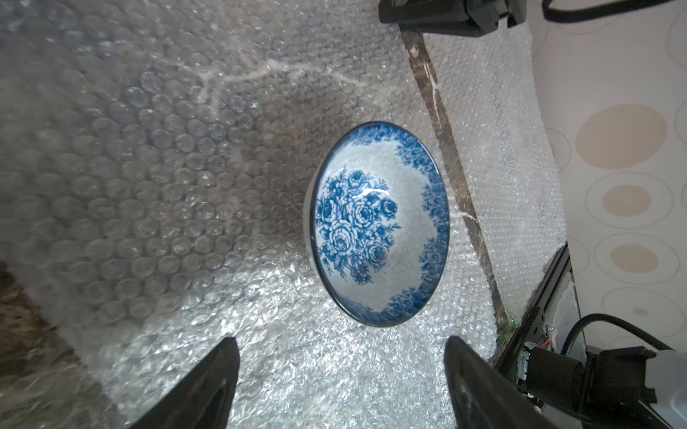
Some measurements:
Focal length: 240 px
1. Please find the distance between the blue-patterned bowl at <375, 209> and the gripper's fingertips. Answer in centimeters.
It measures 12.0 centimeters.
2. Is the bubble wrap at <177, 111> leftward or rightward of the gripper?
Left, judging by the image.
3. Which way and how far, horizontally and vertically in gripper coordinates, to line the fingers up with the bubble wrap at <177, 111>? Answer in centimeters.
It's 9.2 centimeters left and 7.6 centimeters up.
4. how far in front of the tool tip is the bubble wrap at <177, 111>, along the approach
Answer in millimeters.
Around 85 millimeters to go.
